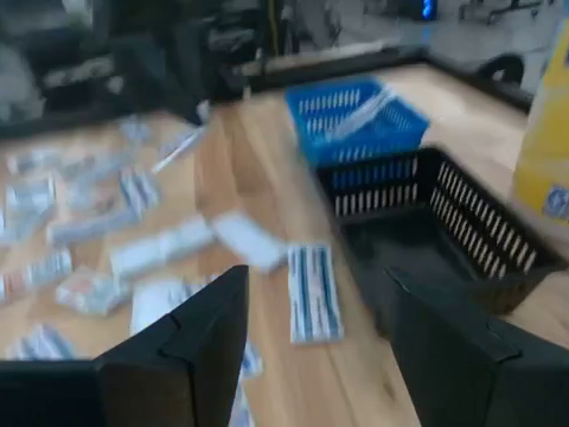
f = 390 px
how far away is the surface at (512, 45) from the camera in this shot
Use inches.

120 in

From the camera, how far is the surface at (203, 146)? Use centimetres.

49 cm

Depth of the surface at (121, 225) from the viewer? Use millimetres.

368 mm

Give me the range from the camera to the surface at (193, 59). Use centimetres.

28 cm

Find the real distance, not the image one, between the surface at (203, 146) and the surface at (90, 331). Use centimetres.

28 cm

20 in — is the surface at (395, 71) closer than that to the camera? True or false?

False

